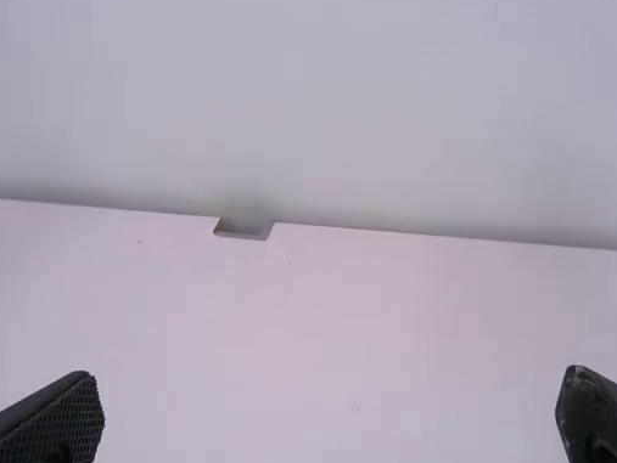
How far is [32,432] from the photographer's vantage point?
7.6 centimetres

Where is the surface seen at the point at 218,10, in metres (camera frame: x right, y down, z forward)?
(-0.080, -0.198, 0.423)

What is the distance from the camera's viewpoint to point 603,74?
38.0 centimetres

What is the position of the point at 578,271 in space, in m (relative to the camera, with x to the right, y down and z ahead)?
(0.260, 0.039, 0.450)

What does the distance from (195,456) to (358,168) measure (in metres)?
0.30

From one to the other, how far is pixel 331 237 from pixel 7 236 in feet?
1.27

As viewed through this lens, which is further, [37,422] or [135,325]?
[135,325]

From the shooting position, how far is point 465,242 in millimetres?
495

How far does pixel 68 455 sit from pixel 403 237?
1.471 feet

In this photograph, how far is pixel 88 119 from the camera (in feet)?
1.79

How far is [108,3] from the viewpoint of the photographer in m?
0.45

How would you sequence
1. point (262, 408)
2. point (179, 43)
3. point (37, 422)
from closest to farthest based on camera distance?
point (37, 422) < point (262, 408) < point (179, 43)

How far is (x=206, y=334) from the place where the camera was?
43.7 cm

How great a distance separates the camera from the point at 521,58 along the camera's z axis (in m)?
0.39

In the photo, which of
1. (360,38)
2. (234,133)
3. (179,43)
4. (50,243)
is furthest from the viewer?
(50,243)

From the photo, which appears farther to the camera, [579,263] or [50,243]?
[50,243]

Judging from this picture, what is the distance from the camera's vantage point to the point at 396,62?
16.36 inches

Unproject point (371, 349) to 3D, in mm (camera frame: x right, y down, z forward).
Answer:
(54, 101, 408)

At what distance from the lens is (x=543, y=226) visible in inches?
19.27

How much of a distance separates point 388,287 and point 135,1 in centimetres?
35.6

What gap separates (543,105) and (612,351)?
0.22 meters

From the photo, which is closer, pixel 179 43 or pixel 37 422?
pixel 37 422

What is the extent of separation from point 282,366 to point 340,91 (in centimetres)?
25.4
